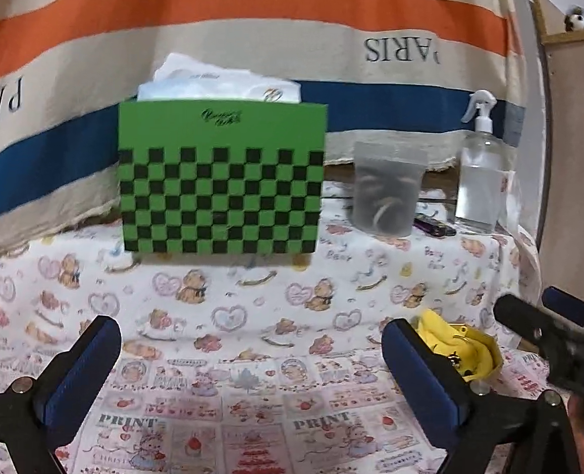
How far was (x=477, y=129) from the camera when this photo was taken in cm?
38.2

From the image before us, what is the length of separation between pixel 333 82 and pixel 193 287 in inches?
11.44

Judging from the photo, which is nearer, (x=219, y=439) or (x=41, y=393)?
(x=41, y=393)

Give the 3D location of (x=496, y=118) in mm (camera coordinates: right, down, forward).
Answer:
(316, -172, 368)

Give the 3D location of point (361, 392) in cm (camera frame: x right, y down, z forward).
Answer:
(7.7, 16.2, 29.2)

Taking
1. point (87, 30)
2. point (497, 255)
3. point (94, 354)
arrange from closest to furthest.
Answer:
point (94, 354) → point (87, 30) → point (497, 255)

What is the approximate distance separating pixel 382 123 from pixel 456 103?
13.5 cm

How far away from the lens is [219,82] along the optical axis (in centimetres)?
25.5

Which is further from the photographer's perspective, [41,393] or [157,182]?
[157,182]

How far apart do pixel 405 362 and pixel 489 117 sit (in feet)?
1.451

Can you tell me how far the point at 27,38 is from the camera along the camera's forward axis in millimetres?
166

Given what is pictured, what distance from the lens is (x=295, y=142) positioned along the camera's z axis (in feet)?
0.810

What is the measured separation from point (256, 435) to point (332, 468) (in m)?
0.073

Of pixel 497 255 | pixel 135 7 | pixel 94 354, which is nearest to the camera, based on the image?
pixel 94 354

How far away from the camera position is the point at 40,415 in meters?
0.048

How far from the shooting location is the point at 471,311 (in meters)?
0.402

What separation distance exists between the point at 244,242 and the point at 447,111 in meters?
0.346

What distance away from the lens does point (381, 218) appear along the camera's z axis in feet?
1.138

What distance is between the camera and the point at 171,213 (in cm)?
24.3

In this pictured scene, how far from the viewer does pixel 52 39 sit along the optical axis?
177 mm

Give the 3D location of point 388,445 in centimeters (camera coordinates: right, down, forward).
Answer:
(9.2, 18.2, 22.0)

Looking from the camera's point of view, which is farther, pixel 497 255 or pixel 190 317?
pixel 497 255

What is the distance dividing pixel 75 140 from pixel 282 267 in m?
0.242
